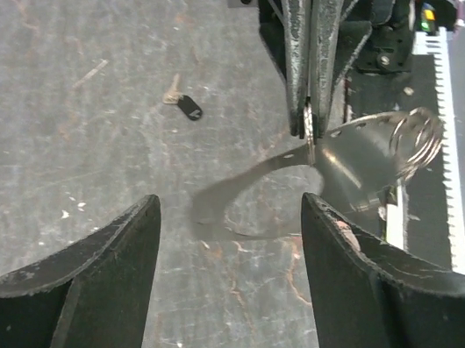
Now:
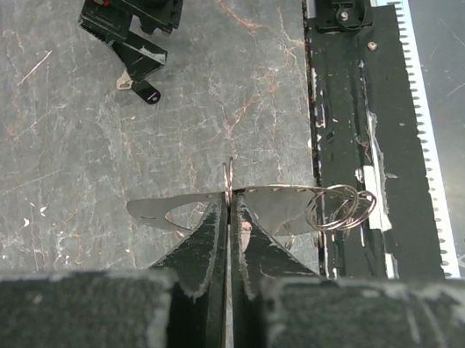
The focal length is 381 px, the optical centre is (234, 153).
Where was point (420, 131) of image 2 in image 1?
[446, 178]
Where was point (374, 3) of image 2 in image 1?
[414, 51]
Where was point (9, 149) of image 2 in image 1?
[58, 145]
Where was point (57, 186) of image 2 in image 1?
[97, 185]
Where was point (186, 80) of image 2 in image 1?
[228, 101]
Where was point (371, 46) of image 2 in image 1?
[407, 91]
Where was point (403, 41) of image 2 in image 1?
[438, 90]
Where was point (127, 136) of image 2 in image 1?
[167, 147]
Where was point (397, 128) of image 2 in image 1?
[424, 172]
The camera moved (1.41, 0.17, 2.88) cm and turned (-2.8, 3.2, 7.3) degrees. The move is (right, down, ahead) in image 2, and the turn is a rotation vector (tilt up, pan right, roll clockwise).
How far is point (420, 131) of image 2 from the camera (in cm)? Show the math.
In image 1: (446, 178)
Lens distortion: small
Without the rotation = (446, 178) rotated by (2.8, -3.2, -7.3) degrees = (419, 134)
Disparity in y = 134 − 131 = 3 px, too small to triangulate
Depth ≈ 42.1 cm
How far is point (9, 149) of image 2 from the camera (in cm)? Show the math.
In image 1: (58, 145)
Lens distortion: small
Without the rotation = (58, 145) rotated by (2.8, -3.2, -7.3) degrees = (31, 150)
Disparity in x = 31 − 9 = 22 px
Pixels from centre = 31 − 234 = -203 px
Depth = (focal length × move right − pixels from centre × move ahead) / disparity = (381 × 1.41 − (-203) × 2.88) / 22 = (537.21 − (-584.64)) / 22 = 1121.85 / 22 = 51.0 cm
